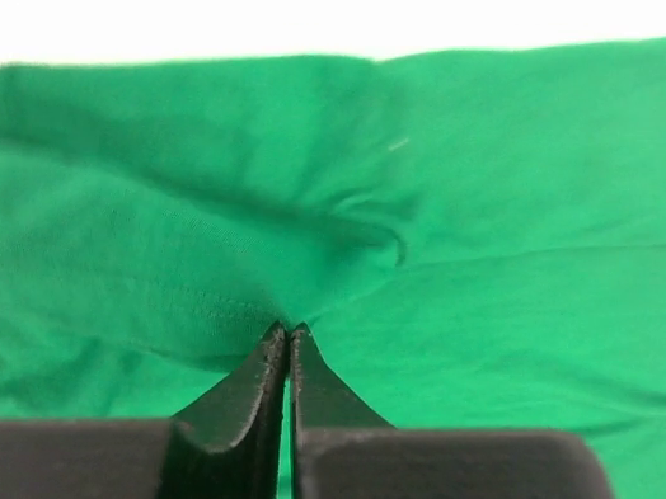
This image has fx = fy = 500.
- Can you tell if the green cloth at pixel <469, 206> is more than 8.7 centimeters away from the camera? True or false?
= True.
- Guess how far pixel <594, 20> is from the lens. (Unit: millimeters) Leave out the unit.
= 205
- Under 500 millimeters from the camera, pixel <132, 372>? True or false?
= True.
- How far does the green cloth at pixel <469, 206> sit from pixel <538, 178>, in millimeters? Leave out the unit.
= 33
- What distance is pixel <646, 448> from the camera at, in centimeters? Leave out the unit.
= 30.5
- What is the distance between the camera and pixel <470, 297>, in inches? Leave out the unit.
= 9.4
